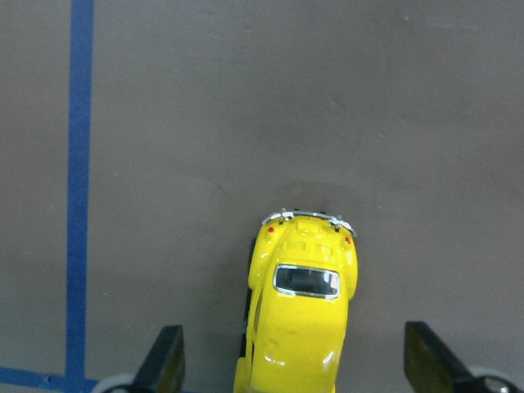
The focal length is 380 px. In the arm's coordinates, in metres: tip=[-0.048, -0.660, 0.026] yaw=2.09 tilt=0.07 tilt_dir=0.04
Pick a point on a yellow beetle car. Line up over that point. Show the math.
Yellow beetle car: at (304, 265)
Spot straight below the gripper: (292, 336)
Offset right in the picture ≈ 0.004 m
Offset up in the picture ≈ 0.032 m
Picture right, in the arm's axes = (cos(yaw), sin(yaw)) = (cos(2.09), sin(2.09)) = (-0.496, 0.868)
Picture up, in the arm's axes = (-sin(yaw), cos(yaw)) = (-0.868, -0.496)
Move = offset right × picture right + offset up × picture up = 0.004 × (-0.496, 0.868) + 0.032 × (-0.868, -0.496) = (-0.030, -0.012) m
Goal = tip + move = (-0.048, -0.660) + (-0.030, -0.012) = (-0.078, -0.672) m
Distance to move = √((-0.030)² + (-0.012)²) = 0.032 m
Already lined up (within 0.02 m)? 0.032 ≥ 0.02, so no
